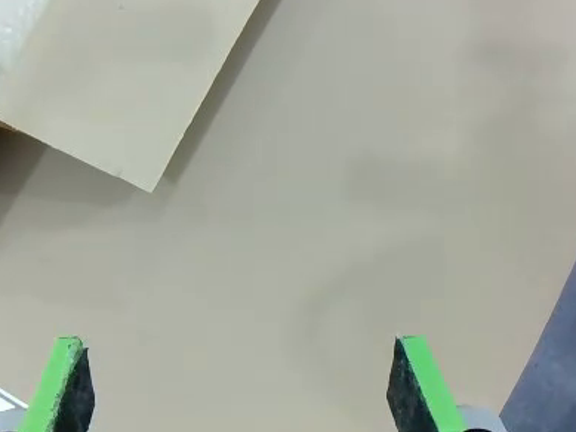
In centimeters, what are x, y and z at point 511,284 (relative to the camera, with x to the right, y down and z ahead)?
(18.9, 5.8, 42.3)

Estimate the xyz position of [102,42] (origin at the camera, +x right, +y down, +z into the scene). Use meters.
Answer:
(-0.121, -0.114, 0.324)

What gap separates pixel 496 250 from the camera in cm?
42.2

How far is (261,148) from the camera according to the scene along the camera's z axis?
40.7 centimetres

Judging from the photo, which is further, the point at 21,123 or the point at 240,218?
the point at 240,218

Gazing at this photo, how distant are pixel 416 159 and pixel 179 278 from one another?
8.19 inches

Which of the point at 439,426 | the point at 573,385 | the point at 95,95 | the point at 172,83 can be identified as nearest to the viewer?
the point at 439,426

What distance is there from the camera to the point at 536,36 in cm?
42.0

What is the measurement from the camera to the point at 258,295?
1.344 feet

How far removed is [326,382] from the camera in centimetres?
41.5

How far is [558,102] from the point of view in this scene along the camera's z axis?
42.3 centimetres

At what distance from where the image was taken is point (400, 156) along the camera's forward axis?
414mm

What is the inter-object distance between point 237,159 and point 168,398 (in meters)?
0.200

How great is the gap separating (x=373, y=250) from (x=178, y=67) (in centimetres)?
20.2

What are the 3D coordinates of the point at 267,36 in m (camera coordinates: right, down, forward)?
(-0.016, -0.141, 0.405)

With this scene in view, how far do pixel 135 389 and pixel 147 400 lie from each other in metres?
0.013

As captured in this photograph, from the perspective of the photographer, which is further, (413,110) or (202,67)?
(413,110)

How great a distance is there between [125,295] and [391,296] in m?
0.210

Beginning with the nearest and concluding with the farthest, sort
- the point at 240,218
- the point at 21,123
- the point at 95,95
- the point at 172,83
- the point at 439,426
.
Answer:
the point at 439,426 → the point at 21,123 → the point at 95,95 → the point at 172,83 → the point at 240,218

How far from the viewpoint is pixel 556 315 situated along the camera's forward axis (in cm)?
135.5

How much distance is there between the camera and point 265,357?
1.350ft

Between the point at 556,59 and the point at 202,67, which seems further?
the point at 556,59

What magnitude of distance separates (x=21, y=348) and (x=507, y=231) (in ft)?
1.367
